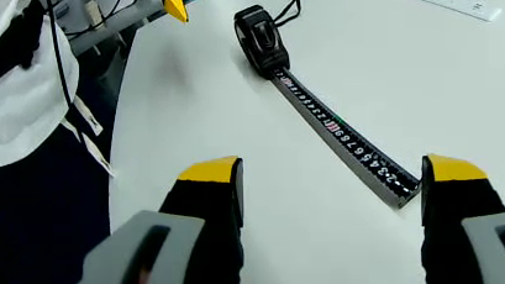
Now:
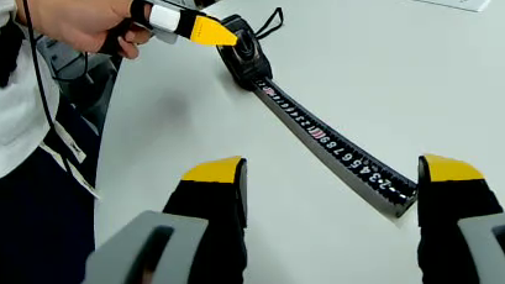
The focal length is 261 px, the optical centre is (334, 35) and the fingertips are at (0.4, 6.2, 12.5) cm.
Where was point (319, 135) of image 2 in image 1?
[334, 128]
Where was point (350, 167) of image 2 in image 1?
[361, 160]
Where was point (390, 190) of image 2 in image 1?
[396, 184]
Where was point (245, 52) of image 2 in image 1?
[266, 43]
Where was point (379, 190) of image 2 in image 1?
[386, 183]
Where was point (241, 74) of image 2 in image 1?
[261, 64]
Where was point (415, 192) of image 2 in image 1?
[417, 187]
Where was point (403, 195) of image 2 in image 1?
[407, 189]
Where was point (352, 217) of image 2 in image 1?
[360, 206]
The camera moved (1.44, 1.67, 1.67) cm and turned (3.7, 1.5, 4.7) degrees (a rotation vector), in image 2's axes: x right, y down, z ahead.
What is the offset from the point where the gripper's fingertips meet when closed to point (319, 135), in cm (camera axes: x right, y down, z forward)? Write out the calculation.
In image 1: (334, 128)
Lens distortion: small
Without the rotation = (334, 128) rotated by (-3.7, -1.5, -4.7) degrees = (336, 147)
Shift in x = 336 - 319 = 17 px
Pixels from centre = 336 - 334 = 2 px
Depth = (focal length * move right - pixels from centre * move ahead) / shift = (261 * 1.44 - 2 * 1.67) / 17 = (375.84 - 3.34) / 17 = 372.5 / 17 = 21.9 cm
Right of the camera: about -1.4 cm
Down from the camera: about 8.8 cm
Offset = (right, down, depth) - fingertips = (-1.4, 8.8, 21.9) - (0.4, 6.2, 12.5) = (-1.8, 2.6, 9.4) cm
Is that point where the fingertips would close? no
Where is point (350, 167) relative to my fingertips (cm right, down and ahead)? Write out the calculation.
In image 1: (361, 160)
Lens distortion: too large to triangulate
Estimated depth: about 17.4 cm
Right of the camera: about 1.1 cm
Down from the camera: about 9.6 cm
Offset = (right, down, depth) - fingertips = (1.1, 9.6, 17.4) - (0.4, 6.2, 12.5) = (0.7, 3.4, 4.9) cm
Is that point where the fingertips would close? no
